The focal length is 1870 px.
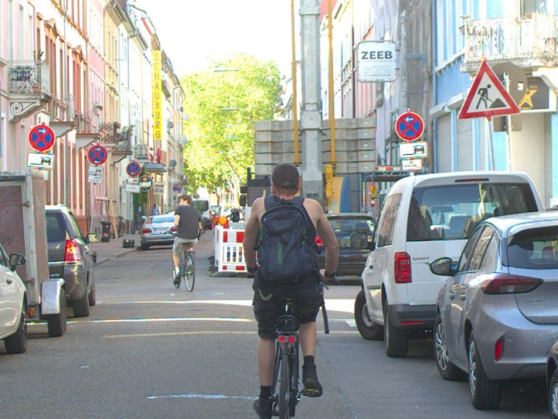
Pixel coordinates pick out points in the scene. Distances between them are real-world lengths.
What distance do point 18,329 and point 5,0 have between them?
1229 inches

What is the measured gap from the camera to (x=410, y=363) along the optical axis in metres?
18.5

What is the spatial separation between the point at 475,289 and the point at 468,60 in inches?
1304

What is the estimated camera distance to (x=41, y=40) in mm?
56772

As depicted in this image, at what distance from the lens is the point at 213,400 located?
14.8 meters

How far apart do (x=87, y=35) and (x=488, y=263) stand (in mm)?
59030

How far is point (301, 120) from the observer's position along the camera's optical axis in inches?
1949

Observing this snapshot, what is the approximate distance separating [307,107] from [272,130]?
130cm

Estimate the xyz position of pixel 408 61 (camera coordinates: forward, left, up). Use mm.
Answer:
(51455, -3551, 4028)

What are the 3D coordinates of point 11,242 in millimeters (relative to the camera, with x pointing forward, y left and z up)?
(19150, 2758, -341)

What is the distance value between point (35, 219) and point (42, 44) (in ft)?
117

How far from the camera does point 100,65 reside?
7789 centimetres

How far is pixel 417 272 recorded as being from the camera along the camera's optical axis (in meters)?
18.4

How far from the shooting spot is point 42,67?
52.6 meters

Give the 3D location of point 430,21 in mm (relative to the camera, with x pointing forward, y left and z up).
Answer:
(58273, -4729, 5811)

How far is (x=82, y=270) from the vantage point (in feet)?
84.8

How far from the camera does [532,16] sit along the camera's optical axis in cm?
3971
